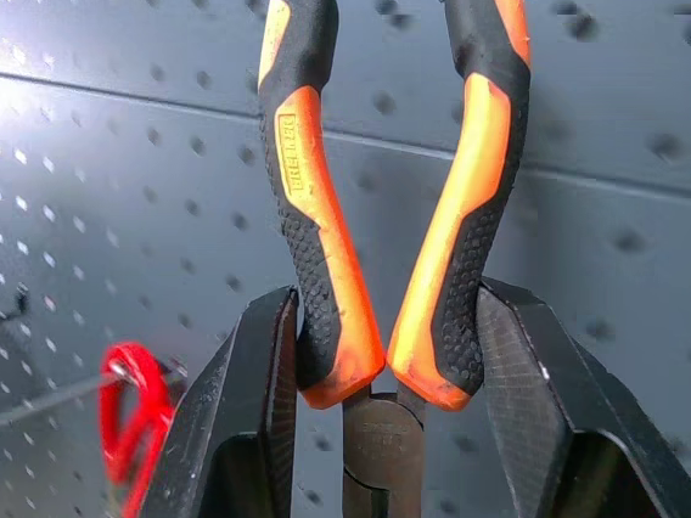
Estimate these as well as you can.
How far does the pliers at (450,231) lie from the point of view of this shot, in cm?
8 centimetres.
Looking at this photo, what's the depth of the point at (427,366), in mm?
84 millimetres.
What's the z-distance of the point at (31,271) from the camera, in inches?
9 inches.
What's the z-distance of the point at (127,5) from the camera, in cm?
17 centimetres.
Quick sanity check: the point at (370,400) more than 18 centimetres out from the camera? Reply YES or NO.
NO.
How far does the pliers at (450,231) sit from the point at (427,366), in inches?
1 inch.
